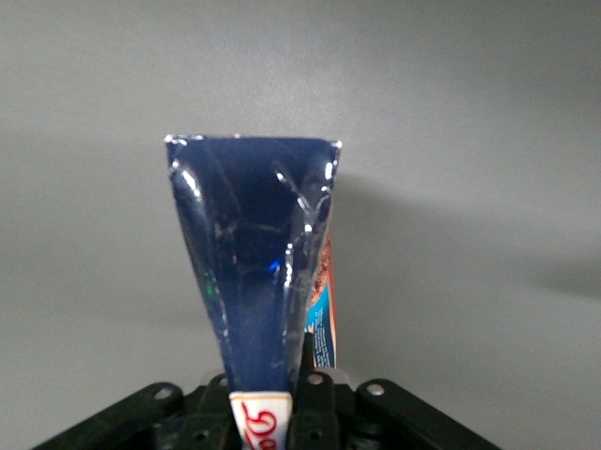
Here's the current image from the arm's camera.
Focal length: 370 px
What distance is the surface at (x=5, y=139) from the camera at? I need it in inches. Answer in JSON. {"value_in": 12.9}
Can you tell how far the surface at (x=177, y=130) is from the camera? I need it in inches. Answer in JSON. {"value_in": 12.5}
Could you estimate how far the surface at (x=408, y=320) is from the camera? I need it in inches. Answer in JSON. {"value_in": 13.6}
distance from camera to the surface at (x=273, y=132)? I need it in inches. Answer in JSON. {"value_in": 12.4}
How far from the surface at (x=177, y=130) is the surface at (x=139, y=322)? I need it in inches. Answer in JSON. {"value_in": 7.5}
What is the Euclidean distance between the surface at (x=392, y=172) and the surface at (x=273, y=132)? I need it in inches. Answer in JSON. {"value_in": 4.3}
